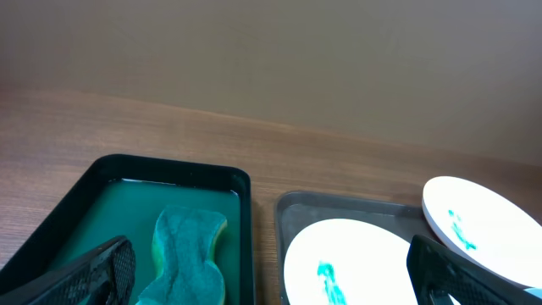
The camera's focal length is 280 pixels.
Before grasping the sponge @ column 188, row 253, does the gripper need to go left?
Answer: Yes.
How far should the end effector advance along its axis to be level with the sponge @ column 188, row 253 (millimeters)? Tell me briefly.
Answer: It's 112 millimetres.
